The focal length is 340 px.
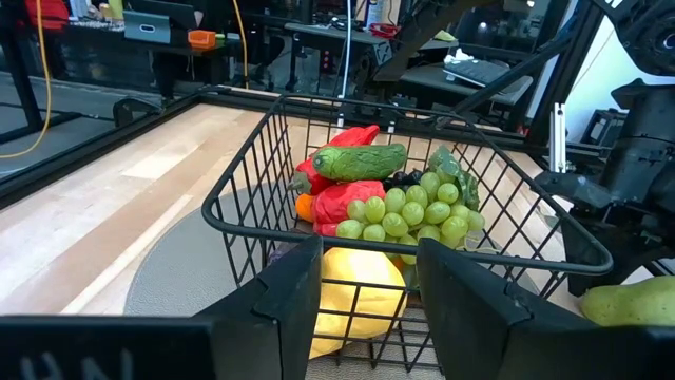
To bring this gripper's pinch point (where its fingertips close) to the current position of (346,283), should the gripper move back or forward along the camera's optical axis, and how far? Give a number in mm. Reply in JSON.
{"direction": "forward", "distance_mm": 108}

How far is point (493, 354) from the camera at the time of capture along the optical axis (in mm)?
63

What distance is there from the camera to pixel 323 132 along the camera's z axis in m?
0.74

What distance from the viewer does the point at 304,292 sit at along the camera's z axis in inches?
3.05

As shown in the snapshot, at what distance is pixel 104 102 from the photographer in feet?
9.99

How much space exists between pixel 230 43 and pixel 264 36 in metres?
0.89

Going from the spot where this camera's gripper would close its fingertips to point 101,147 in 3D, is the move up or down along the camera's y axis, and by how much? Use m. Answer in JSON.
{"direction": "up", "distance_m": 0.088}

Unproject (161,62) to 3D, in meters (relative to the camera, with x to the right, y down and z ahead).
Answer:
(-1.077, -0.787, 2.040)

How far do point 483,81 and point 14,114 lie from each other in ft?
11.24

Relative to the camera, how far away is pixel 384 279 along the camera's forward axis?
0.25 meters

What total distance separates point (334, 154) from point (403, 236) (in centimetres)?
10.5

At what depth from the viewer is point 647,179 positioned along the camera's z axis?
30.1cm

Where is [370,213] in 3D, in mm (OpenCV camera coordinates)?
(26, 17, 293)

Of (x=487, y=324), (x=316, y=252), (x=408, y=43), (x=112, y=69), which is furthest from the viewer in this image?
(x=112, y=69)

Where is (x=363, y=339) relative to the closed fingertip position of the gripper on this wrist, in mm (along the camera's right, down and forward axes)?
(7, 91, 148)

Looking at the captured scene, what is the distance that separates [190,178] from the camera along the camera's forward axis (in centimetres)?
48.3

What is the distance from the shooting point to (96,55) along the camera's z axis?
307.7 centimetres

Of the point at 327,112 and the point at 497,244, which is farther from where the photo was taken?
the point at 327,112

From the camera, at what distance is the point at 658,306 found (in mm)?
285

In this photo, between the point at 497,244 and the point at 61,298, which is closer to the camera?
the point at 61,298

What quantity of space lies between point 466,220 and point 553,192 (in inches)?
3.71

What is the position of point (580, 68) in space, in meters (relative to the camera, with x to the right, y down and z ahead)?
(0.457, -0.239, 0.644)

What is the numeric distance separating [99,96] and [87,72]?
0.26 meters

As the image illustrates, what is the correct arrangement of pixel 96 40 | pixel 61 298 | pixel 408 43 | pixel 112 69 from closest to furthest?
pixel 61 298 → pixel 408 43 → pixel 96 40 → pixel 112 69

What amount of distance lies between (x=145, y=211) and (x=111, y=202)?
1.78 inches

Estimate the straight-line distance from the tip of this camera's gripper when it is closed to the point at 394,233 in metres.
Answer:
0.18
